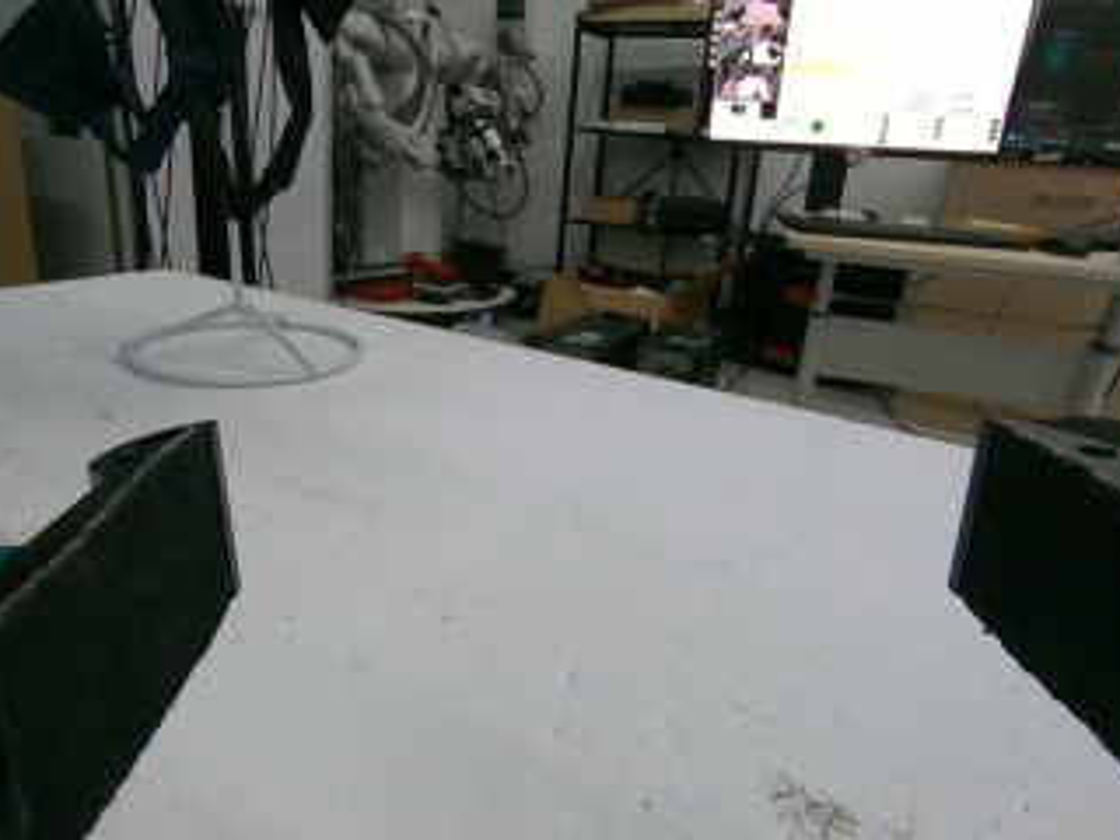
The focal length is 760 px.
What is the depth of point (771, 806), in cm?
16.7
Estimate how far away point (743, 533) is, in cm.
28.6
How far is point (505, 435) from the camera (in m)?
0.36
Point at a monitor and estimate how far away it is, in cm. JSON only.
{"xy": [838, 75], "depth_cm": 155.0}
